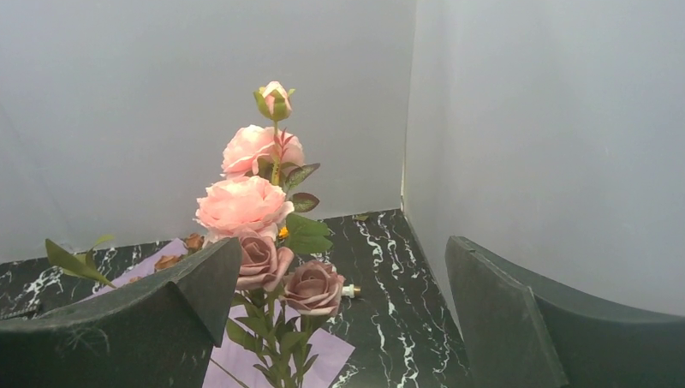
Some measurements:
Q1. I want to know how far the point at column 181, row 244 is from the point at column 19, row 77. I need it in m. Number only.
A1. 0.448

Q2. Guess how far the point at column 19, row 77 is from the lens. I need it in m. Number only.
A2. 0.666

Q3. Which is farther out, the point at column 350, row 101 or the point at column 104, row 38?
A3. point at column 350, row 101

Q4. Is the point at column 181, row 244 more remote from the camera than the point at column 330, row 4? (Y/N)
A4. Y

Q5. Determine whether the point at column 56, row 169 is positioned at a distance of less than 1.3 m from the camera. (Y/N)
A5. Y

Q6. Report the depth value at the point at column 40, row 164. I need it in m. Number only.
A6. 0.759

Q7. what's the real distance the point at column 40, row 164 to the point at column 56, row 169
I need it in m. Number only.
A7. 0.027

Q8. What's the length of the vector from the point at column 104, row 38 to the point at column 350, row 101, in m? Number only.
A8. 0.468

